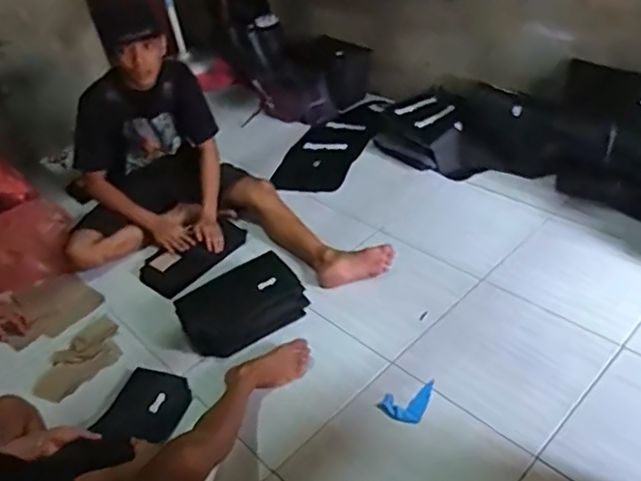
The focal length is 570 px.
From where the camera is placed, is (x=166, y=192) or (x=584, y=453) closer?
(x=584, y=453)

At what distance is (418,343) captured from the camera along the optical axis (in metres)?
1.446

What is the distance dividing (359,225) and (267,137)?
623 mm

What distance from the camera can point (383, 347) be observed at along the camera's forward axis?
144.6 cm

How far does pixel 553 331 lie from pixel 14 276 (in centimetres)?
157.8

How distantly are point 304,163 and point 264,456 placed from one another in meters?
1.213

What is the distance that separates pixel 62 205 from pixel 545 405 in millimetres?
1687

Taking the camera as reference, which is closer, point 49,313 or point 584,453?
point 584,453

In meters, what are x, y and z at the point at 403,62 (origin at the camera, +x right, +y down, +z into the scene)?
(0.323, -0.696, 2.211)

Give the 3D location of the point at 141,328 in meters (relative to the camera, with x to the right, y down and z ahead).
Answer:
(-0.500, 0.247, 1.579)

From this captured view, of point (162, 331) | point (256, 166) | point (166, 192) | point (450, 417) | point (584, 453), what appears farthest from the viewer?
point (256, 166)

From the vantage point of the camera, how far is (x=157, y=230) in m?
1.847

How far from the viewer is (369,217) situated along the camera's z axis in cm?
196.1

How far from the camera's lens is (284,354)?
1.412 metres

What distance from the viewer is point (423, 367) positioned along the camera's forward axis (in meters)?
1.382

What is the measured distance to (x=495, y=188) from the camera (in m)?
1.876

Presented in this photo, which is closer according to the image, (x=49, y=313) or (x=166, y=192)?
(x=49, y=313)

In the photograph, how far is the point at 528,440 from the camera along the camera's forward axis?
119.1cm

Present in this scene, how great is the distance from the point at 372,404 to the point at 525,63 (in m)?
1.304

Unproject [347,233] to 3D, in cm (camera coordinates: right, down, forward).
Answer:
(9.2, -2.5, 195.0)

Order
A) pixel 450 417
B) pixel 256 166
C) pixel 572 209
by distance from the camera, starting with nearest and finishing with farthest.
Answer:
pixel 450 417 < pixel 572 209 < pixel 256 166

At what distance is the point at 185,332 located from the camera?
1531mm

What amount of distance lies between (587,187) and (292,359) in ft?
3.420
